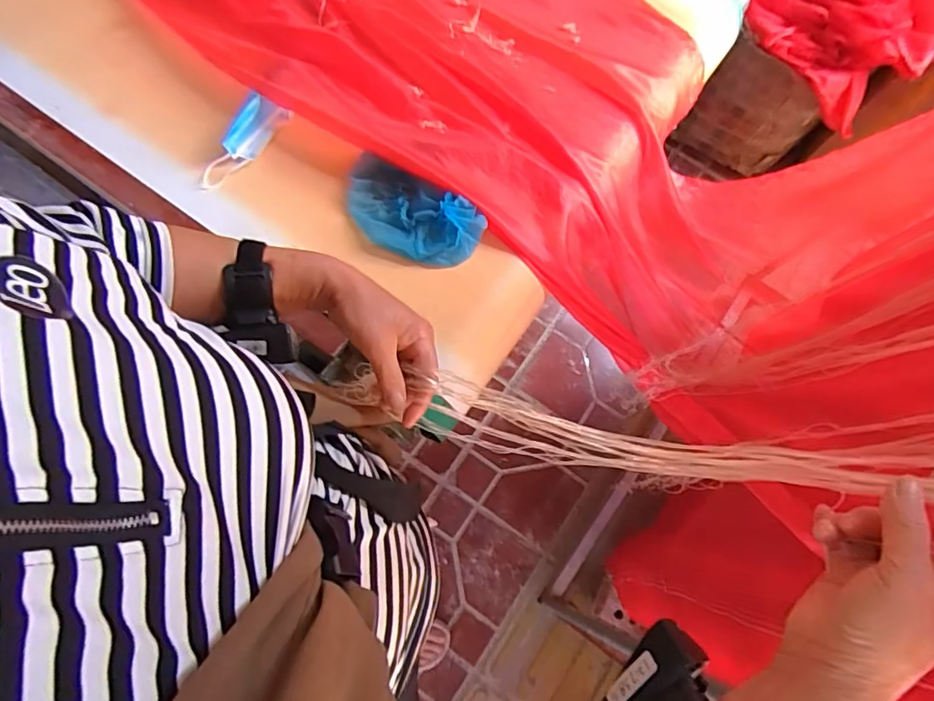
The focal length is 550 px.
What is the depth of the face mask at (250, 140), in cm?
76.1
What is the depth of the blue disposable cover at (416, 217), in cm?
73.3
